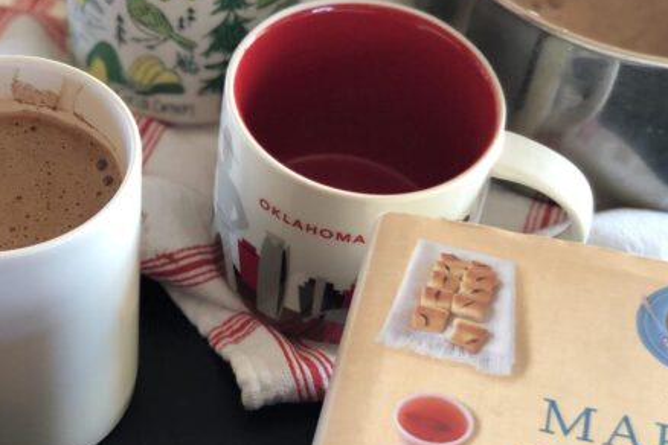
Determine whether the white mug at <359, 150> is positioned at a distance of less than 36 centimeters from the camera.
no
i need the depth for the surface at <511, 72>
67.0 centimeters
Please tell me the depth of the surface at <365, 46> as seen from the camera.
68.4 centimeters
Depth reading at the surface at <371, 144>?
71.1 centimeters
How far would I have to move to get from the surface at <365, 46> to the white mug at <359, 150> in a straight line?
4.5 centimeters
